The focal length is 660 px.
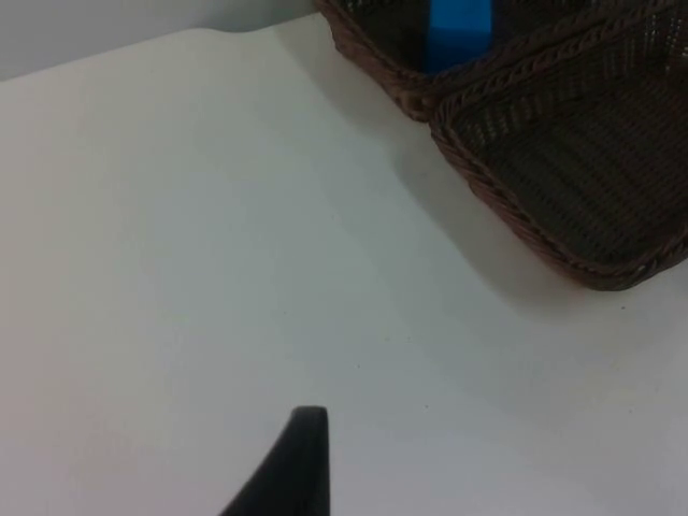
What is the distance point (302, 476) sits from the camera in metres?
0.089

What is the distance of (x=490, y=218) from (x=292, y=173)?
0.162 metres

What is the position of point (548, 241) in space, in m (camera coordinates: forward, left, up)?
(0.418, -0.127, 0.018)

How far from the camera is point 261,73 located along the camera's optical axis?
60.0 cm

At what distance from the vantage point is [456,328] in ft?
1.503

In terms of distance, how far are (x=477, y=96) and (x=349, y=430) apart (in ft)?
0.857

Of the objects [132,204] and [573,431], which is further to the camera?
[132,204]

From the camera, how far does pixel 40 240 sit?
0.503 metres

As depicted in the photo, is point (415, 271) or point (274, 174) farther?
point (274, 174)

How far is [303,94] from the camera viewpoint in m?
0.585

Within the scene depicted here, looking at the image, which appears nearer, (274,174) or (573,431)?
(573,431)

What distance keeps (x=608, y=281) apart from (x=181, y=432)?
0.927ft

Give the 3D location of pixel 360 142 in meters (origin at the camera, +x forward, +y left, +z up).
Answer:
(0.553, -0.010, 0.107)

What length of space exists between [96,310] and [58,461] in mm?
107

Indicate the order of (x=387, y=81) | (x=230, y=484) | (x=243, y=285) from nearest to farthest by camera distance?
(x=230, y=484), (x=243, y=285), (x=387, y=81)

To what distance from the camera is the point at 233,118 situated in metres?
0.569

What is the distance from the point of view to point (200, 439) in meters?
0.418

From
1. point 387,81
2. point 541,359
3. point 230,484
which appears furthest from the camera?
point 387,81

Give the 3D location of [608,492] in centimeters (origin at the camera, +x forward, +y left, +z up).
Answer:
(39.8, -15.6, -13.3)

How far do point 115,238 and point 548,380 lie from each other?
0.330 meters

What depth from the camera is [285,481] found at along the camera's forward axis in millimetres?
87

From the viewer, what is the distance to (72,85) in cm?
59.3

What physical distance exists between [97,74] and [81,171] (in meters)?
0.115
